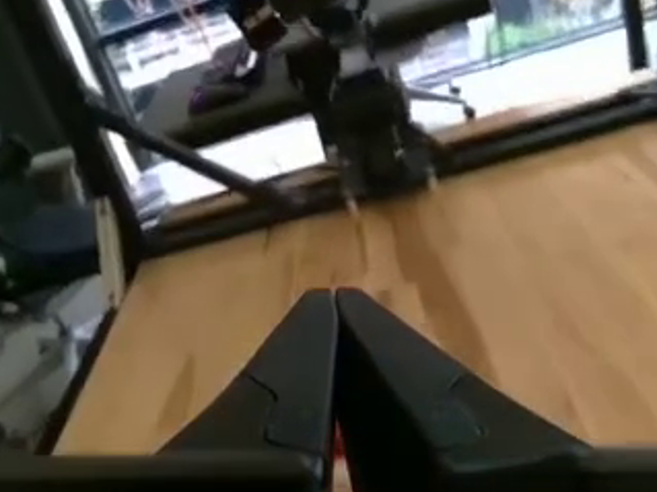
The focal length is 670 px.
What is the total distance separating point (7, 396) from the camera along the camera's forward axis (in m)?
2.362

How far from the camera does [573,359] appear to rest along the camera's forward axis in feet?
1.836

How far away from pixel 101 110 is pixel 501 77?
10.654 feet

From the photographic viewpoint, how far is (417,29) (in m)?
1.282

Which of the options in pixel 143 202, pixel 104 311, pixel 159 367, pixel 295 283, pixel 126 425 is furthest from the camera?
pixel 143 202

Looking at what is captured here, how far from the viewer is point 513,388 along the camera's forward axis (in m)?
0.548

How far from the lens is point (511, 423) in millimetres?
67

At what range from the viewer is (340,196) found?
928 millimetres

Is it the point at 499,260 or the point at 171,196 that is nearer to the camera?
the point at 499,260

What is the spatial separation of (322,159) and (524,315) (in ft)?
1.613

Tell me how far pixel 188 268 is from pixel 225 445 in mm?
845

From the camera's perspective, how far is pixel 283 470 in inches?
1.44

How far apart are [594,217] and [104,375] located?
1.800 ft

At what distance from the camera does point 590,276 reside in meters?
0.642

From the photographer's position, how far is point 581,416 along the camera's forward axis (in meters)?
0.507

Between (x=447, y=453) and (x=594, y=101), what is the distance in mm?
979

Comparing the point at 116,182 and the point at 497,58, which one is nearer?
the point at 116,182

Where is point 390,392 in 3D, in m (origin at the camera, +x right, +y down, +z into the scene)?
(0.006, 0.015, 0.073)

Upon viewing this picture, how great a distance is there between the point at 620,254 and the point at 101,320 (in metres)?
0.589

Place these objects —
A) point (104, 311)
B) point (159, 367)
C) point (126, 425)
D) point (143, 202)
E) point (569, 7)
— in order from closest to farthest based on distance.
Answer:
point (126, 425)
point (159, 367)
point (104, 311)
point (143, 202)
point (569, 7)

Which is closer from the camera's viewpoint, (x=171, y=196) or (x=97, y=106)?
(x=97, y=106)

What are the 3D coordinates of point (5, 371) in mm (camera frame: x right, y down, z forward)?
(-1254, 487, 2521)

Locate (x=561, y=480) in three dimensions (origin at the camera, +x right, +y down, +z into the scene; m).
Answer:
(0.013, 0.013, 0.040)
